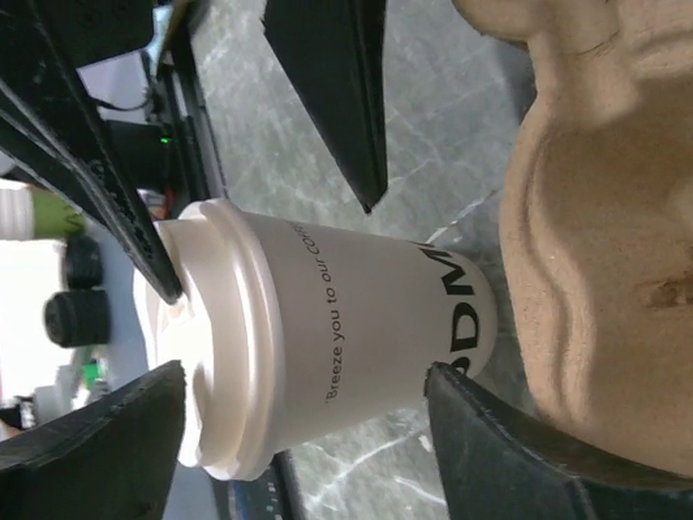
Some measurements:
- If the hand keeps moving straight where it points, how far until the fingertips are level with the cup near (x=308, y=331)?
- Along where the gripper points, the separation between its tips and the cup near (x=308, y=331) is 0.6 centimeters.
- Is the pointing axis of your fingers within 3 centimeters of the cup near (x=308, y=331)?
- yes
